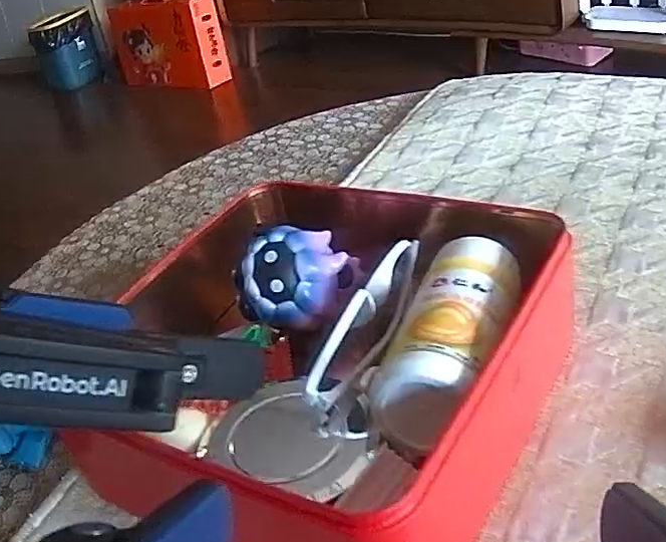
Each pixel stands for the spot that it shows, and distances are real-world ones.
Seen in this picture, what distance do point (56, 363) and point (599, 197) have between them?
1.231 feet

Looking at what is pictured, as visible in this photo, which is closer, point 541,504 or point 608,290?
point 541,504

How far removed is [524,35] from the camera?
1.765 m

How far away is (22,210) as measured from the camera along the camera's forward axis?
1953 millimetres

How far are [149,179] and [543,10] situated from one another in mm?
1064

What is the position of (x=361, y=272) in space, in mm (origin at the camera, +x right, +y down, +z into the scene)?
(14, 1, 374)

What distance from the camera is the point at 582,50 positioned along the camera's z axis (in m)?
1.866

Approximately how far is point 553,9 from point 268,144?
130.6 cm

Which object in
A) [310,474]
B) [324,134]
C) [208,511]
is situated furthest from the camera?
[324,134]

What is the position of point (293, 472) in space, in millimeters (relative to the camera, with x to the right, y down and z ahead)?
(-16, 74, 271)

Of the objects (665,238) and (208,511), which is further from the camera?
(665,238)

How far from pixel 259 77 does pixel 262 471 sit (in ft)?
7.080

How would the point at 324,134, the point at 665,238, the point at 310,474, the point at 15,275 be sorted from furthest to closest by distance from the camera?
the point at 15,275
the point at 324,134
the point at 665,238
the point at 310,474

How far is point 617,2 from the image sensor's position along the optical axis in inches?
67.56

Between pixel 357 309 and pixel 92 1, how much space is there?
282.2cm

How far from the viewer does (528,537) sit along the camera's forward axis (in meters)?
0.260

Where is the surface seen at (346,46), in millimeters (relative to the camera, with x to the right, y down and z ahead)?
(33, -725, 2351)

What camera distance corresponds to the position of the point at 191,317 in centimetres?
39.0

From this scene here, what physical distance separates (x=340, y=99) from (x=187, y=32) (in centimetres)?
63.7

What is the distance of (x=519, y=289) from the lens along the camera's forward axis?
0.334m

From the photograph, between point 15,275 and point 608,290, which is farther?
point 15,275

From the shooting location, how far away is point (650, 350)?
1.072ft

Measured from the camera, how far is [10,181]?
2154 millimetres
